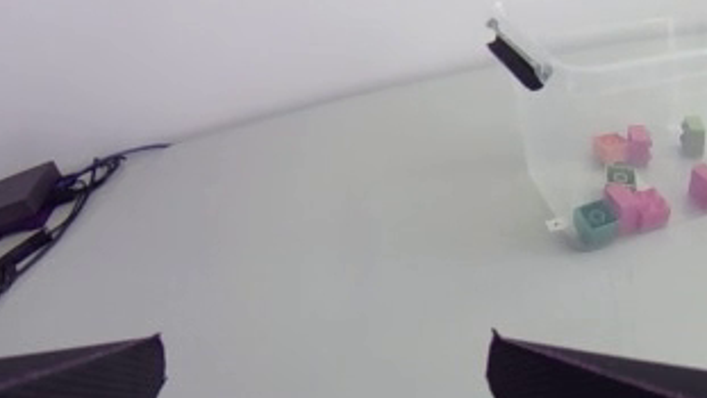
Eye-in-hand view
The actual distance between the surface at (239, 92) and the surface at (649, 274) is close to 61 cm.
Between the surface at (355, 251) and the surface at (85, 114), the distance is 55 cm.
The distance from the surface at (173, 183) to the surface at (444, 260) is 41 cm.
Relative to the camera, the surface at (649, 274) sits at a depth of 37 cm.
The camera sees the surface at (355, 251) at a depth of 48 cm.
